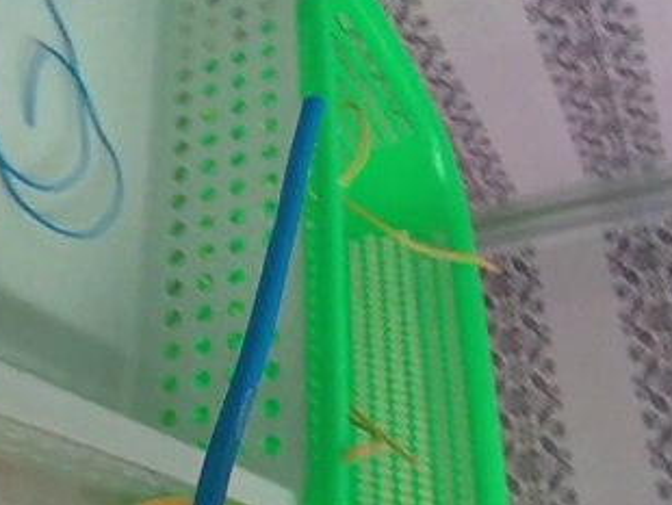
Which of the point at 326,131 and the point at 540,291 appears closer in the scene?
the point at 326,131

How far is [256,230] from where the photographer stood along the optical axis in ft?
1.197

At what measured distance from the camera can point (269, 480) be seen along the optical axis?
1.028 feet

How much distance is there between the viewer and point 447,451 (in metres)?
0.548

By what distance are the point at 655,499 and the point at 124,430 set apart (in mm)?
655

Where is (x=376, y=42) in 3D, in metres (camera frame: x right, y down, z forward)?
(0.023, -0.127, 0.524)

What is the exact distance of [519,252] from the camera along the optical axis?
0.896 meters

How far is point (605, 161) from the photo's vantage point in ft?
2.725

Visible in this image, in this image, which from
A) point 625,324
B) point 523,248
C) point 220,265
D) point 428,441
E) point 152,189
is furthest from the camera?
point 523,248

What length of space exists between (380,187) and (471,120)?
17.0cm

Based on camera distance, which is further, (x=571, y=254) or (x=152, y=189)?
(x=571, y=254)

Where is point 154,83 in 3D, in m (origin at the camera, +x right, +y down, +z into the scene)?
(-0.092, -0.087, 0.427)

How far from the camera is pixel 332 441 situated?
1.017 ft

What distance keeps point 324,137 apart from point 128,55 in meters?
0.113

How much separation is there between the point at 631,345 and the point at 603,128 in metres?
0.198

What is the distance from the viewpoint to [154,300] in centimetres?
36.9

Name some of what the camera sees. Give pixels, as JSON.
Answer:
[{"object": "blue cable", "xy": [265, 295]}]

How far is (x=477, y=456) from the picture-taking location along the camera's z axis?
1.783ft
